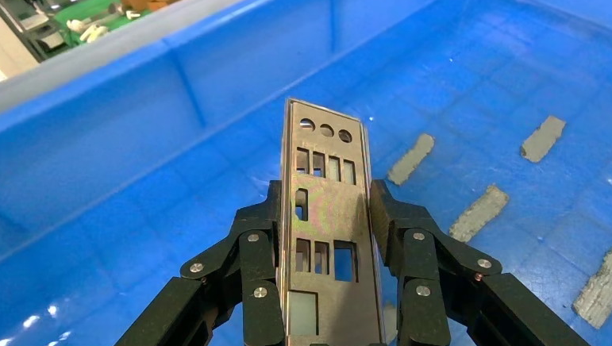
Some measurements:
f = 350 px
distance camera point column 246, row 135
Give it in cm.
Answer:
Approximately 23.5 centimeters.
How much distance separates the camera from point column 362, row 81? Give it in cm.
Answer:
I'd estimate 26.0 centimeters.
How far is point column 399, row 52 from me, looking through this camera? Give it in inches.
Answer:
10.9 inches from the camera.
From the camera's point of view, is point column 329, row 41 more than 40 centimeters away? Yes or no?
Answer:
no
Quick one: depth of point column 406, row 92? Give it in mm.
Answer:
Approximately 252 millimeters.
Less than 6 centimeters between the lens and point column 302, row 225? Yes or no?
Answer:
no
